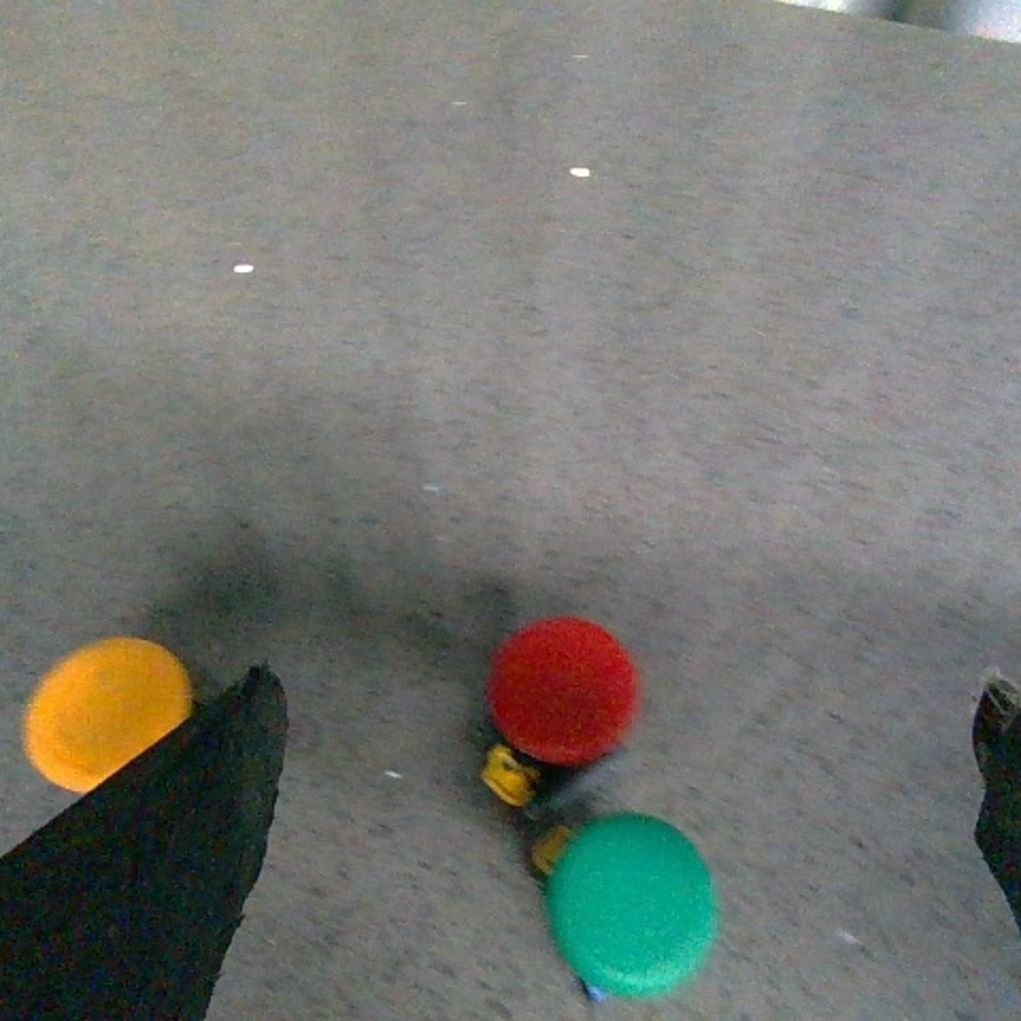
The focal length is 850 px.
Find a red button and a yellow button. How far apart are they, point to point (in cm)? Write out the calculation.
Red button: pixel (562, 692), depth ≈ 20.5 cm
Yellow button: pixel (118, 692), depth ≈ 21.4 cm
Offset across the image ≈ 11.2 cm
Depth offset = 21.4 - 20.5 = 0.9 cm
Distance = √(offset across the image² + depth offset²) = √(11.2² + 0.9²) = 11.2 cm
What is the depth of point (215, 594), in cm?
28.8
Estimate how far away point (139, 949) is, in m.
0.071
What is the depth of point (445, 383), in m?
0.341
